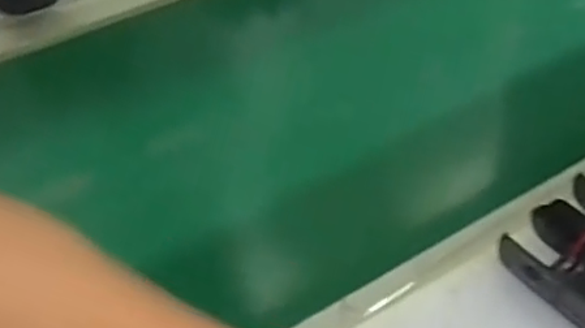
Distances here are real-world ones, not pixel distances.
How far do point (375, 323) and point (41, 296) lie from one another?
0.243 m

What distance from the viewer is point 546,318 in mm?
376

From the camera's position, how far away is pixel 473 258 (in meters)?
0.396

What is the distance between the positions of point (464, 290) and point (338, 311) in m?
0.066

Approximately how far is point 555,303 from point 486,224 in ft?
0.203

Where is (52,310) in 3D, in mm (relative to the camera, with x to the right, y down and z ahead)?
(-47, 29, 152)

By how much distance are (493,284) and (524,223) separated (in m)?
0.047

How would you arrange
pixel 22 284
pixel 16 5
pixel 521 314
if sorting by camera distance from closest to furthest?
pixel 22 284 < pixel 521 314 < pixel 16 5

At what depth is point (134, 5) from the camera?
59.7cm

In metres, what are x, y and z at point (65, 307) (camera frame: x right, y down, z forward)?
(-0.045, 0.029, 0.154)

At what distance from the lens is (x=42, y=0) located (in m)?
0.544

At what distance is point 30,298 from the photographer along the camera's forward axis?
0.149 meters

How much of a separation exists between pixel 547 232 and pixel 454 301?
67 mm

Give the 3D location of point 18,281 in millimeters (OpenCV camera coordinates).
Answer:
(-52, 23, 148)

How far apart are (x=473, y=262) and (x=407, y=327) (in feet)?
0.179

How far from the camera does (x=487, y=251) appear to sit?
398mm

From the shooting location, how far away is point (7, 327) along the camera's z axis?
145 millimetres

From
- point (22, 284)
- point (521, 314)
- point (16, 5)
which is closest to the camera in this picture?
point (22, 284)

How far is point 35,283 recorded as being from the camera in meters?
0.151

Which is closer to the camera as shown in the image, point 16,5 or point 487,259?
point 487,259

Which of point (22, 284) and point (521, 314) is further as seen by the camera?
point (521, 314)

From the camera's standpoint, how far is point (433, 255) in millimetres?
410
